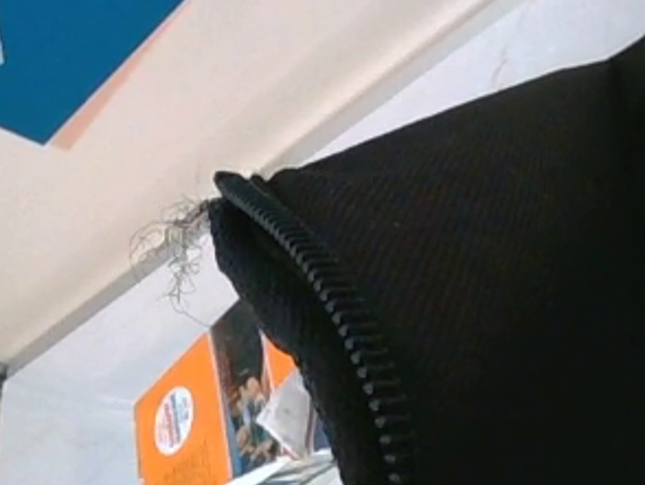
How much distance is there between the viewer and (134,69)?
0.58 metres

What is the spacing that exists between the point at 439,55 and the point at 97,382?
1.346 feet

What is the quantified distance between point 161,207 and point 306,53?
207 millimetres

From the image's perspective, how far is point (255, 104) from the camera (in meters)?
0.61

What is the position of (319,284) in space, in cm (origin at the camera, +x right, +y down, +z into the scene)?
(0.0, 0.4, 8.1)

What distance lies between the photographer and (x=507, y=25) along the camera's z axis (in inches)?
19.81

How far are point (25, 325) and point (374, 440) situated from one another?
86.2cm

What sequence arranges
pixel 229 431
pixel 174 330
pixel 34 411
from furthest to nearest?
pixel 34 411
pixel 174 330
pixel 229 431

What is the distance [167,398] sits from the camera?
2.076ft

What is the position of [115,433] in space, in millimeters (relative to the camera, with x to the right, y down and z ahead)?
(-168, 155, 695)

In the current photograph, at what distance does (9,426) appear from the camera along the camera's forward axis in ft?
2.83

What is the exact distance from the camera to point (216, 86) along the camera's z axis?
59.7 centimetres

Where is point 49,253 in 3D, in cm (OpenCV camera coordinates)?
(-23.8, 1.1, 76.5)

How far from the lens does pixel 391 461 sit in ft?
0.23

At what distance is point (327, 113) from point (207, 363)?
19.4 centimetres

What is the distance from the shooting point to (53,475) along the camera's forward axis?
2.477 feet

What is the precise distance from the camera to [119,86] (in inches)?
23.40

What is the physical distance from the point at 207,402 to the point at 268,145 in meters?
0.20

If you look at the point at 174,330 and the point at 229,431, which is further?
the point at 174,330

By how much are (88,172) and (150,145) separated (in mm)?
59

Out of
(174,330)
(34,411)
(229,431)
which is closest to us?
(229,431)
